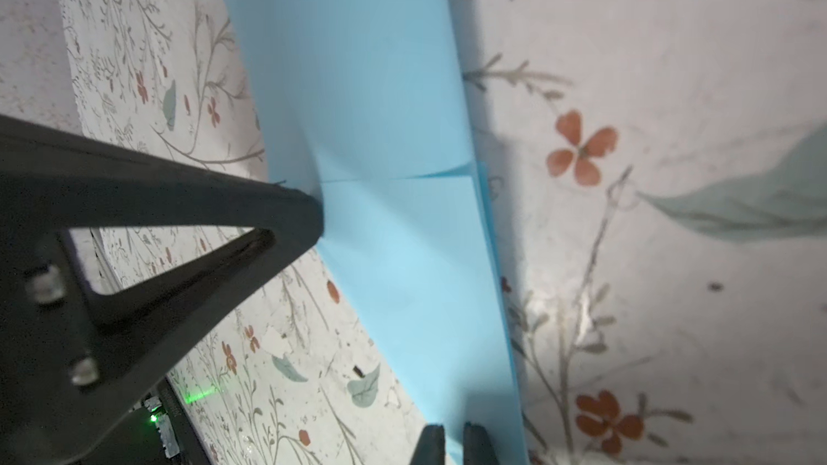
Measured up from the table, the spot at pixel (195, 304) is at 0.04 m.
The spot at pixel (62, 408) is 0.07 m above the table.
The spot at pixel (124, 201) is 0.05 m above the table.
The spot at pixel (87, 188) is 0.06 m above the table.
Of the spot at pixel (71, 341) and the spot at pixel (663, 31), the spot at pixel (663, 31) is lower.
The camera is 0.07 m above the table.
